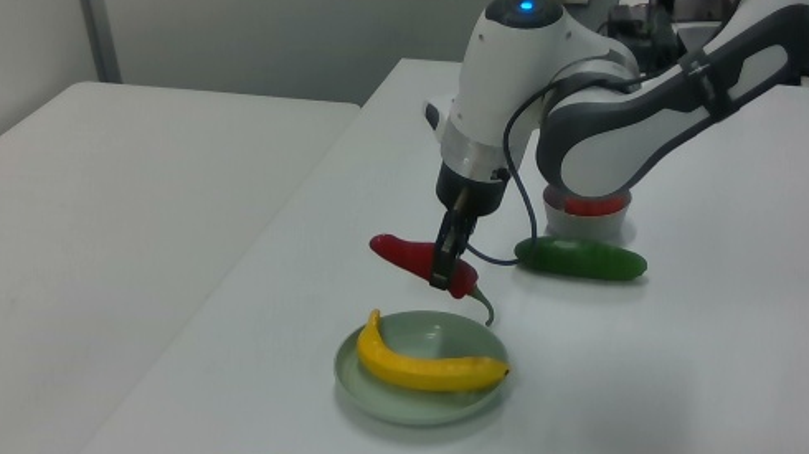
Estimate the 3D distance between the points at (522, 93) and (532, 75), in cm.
2.0
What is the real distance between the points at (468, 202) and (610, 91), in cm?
20.8
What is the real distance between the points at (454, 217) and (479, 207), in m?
0.030
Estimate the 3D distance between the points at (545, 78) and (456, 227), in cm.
20.2
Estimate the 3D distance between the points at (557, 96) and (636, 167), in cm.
10.4
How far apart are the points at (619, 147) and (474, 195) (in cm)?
20.3
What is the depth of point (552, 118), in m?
0.936
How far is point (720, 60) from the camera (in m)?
0.853
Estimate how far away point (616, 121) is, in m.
0.893
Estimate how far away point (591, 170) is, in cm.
91.4
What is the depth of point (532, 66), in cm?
94.7
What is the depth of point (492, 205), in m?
1.090
